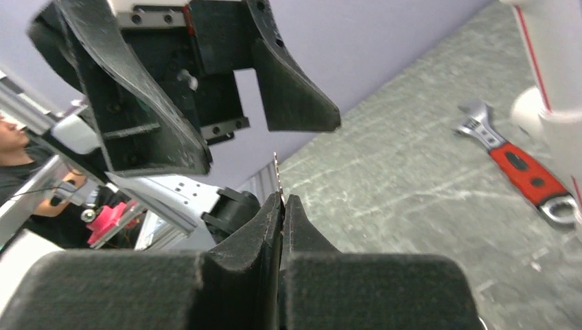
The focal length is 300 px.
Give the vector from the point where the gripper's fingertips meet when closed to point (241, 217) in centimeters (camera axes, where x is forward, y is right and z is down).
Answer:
(32.1, -8.1, 6.6)

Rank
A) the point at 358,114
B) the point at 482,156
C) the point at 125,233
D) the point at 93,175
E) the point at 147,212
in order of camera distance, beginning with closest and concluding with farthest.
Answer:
the point at 482,156 < the point at 93,175 < the point at 358,114 < the point at 147,212 < the point at 125,233

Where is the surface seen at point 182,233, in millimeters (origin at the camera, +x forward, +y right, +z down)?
(855, -329, 200)

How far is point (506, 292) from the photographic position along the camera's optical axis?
11.70 inches

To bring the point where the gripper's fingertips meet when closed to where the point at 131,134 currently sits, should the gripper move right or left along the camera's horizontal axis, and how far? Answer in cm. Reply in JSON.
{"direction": "left", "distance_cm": 8.8}

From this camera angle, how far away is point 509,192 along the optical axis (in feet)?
1.192

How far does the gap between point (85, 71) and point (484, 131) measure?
47.7cm

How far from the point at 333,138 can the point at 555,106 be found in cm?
52.4

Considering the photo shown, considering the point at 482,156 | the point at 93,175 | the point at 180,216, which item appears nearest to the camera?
the point at 482,156

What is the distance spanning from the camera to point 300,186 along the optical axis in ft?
2.139

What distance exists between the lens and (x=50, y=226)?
1255mm

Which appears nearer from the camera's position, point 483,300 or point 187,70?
point 187,70

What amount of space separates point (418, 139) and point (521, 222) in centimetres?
22.4

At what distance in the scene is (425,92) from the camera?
602 mm

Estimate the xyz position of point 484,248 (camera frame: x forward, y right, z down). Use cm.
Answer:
(33.7, 21.5, 9.7)

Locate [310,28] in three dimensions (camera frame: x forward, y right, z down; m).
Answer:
(0.655, 0.031, -0.297)

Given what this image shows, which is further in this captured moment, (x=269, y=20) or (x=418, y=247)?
(x=418, y=247)

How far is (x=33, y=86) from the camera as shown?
0.633 metres

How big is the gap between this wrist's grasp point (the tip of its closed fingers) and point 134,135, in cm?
9.6

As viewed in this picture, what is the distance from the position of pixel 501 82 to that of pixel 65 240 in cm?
164.2

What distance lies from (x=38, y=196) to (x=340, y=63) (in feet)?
2.566

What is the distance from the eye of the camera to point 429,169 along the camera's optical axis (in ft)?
1.519

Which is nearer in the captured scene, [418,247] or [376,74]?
[418,247]

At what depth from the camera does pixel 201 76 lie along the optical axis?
8.35 inches

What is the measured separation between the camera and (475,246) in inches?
13.57

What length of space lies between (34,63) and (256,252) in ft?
2.615

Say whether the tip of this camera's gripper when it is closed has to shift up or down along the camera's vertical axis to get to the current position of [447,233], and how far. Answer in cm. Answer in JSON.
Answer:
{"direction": "down", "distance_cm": 7.0}
